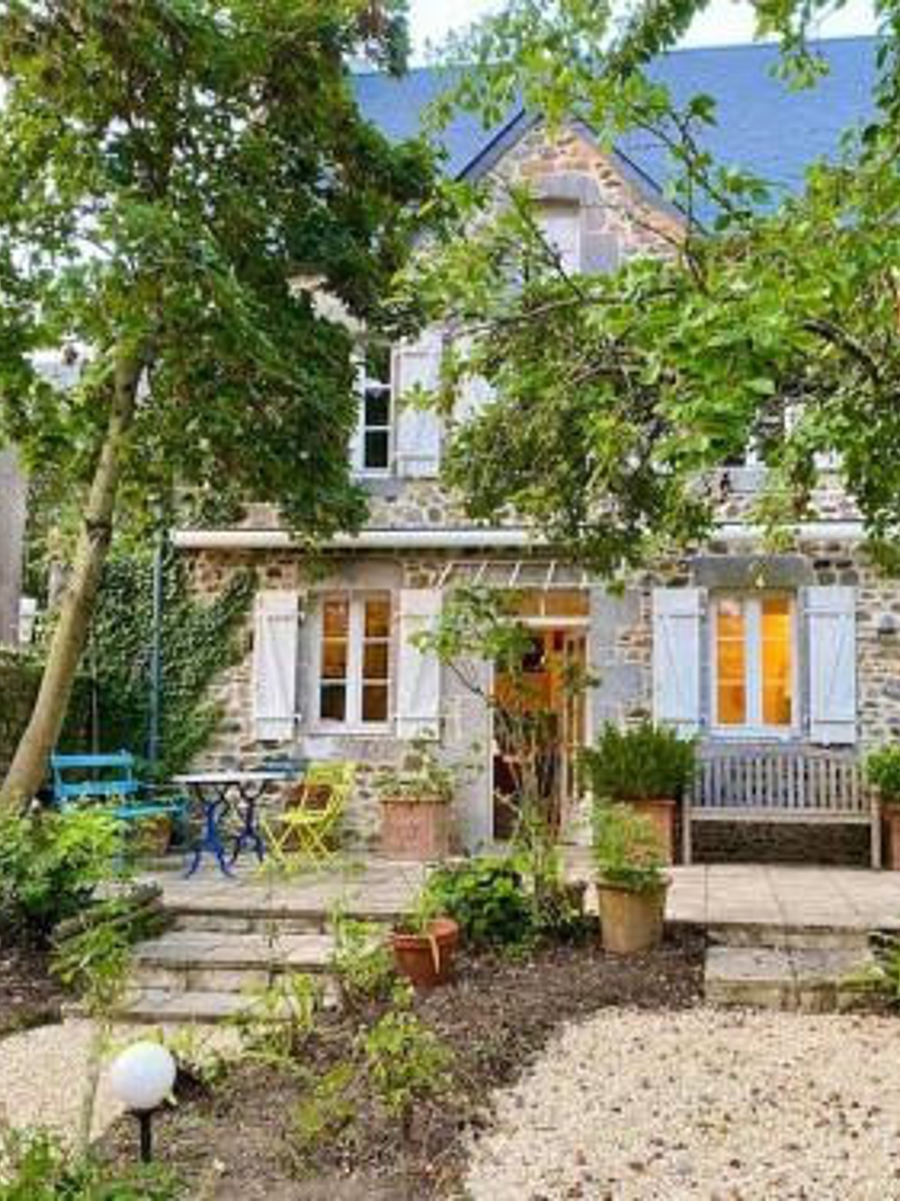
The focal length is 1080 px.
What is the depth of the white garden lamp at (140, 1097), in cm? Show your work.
Endpoints: (111, 1062), (151, 1160)
True size ≈ 28.2 cm
Size in the image = √((151 - 111)² + (1160 - 1062)²) = 106 px
Depth = focal length × true size / size in the image = 1080 × 28.2 / 106 = 287.3 cm
